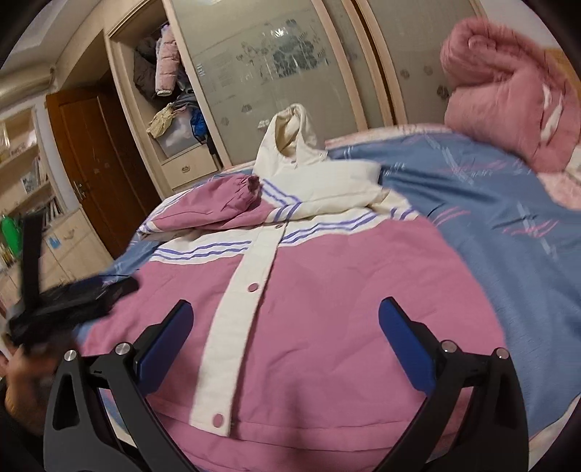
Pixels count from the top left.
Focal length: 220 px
Find the distance between the spot at [323, 90] and the camera. (Unit: mm) No need to be exact. Digits only. -> 930
Point to the cream hood, then give the depth in mm. -> [291, 131], 678 mm
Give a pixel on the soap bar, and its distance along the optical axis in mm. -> Soap bar not visible.
i need the depth for the spot at [281, 89]
(Unit: mm) No need to be exact. Digits only. -> 958
